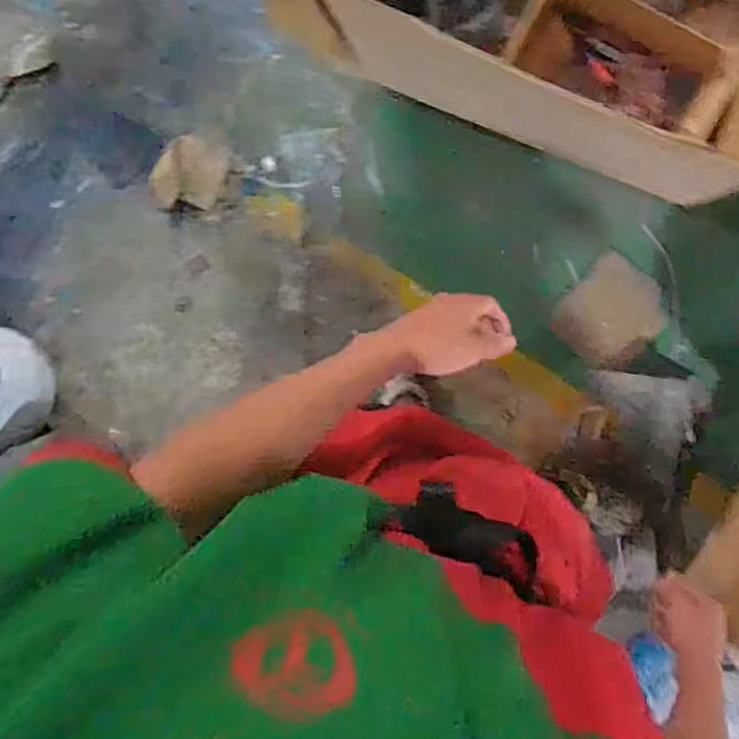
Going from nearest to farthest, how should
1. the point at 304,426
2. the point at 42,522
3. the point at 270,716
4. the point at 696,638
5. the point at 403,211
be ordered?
1. the point at 270,716
2. the point at 42,522
3. the point at 304,426
4. the point at 696,638
5. the point at 403,211

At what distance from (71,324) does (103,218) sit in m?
0.24

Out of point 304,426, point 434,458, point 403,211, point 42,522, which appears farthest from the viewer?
point 403,211

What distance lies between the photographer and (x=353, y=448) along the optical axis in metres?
0.54

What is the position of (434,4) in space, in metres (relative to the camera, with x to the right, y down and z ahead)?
(0.136, -0.725, 1.239)

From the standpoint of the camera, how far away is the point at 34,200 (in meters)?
1.61

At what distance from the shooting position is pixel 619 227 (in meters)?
1.33

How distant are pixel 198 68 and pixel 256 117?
0.16 meters

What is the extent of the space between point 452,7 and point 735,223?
0.79m

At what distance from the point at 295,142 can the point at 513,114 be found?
18.83 inches

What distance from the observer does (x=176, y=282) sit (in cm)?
157.9

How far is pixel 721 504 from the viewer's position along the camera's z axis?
128.5 centimetres

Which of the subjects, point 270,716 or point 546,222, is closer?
point 270,716

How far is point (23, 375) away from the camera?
1503 millimetres

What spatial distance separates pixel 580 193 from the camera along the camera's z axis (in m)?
1.32

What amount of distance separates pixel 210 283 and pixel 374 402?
3.626 ft

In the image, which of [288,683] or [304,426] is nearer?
[288,683]

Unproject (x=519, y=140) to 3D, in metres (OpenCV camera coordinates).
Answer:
(0.328, -0.496, 1.331)

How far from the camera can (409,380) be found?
0.55 m

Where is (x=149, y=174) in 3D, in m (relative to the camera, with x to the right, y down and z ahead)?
(-0.451, -0.435, 1.535)

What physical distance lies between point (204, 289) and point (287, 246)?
21.2 cm

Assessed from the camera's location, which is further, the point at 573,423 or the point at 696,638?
the point at 573,423

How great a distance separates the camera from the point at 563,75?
1.20m
